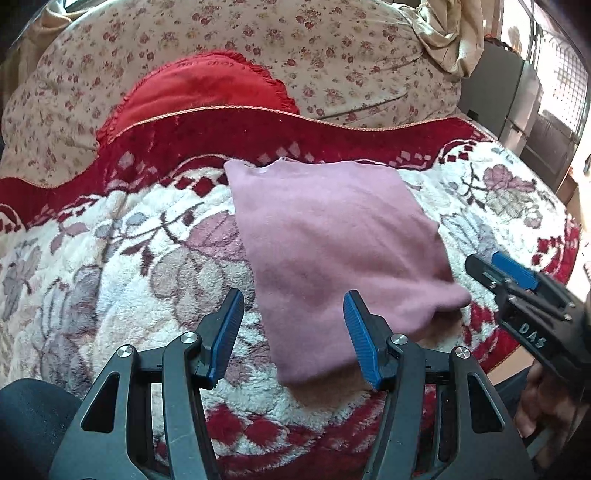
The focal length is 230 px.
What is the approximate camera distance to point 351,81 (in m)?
0.469

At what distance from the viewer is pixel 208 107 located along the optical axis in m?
0.300

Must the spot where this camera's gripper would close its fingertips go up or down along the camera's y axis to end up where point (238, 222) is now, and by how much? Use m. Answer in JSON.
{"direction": "up", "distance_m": 0.051}

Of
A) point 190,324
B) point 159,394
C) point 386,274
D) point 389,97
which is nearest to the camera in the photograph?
point 159,394

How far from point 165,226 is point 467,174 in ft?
1.803

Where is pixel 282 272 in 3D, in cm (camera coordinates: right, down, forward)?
(-0.7, 2.2, 16.3)

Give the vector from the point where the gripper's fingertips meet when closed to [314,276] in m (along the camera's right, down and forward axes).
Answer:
(0.016, -0.009, 0.039)

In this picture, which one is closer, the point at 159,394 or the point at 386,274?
the point at 159,394

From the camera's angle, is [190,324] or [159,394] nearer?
[159,394]

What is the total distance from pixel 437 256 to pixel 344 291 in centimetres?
10.1

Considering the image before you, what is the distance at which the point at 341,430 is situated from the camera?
0.124m

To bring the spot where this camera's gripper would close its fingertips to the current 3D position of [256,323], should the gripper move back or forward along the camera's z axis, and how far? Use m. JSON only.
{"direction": "forward", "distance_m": 0.035}

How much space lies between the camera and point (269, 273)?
0.530 feet

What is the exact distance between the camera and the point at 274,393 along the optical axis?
0.136 m

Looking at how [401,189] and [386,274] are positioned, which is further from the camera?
[401,189]

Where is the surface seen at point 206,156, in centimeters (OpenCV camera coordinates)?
(-12.1, -11.9, 28.7)

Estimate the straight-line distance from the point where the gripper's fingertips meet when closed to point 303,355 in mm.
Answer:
41

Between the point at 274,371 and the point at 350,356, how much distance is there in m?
0.055

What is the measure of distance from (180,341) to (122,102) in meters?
0.470

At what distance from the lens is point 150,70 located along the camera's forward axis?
327mm

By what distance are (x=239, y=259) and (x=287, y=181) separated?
100mm

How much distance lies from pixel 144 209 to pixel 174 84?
0.241 meters

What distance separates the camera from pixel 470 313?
0.612ft

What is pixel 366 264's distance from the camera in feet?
0.617

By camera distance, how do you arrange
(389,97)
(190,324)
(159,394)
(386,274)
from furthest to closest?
(389,97) → (386,274) → (190,324) → (159,394)

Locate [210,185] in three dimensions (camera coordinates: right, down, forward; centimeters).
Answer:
(-10.7, -7.4, 27.7)

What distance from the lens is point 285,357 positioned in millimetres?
136
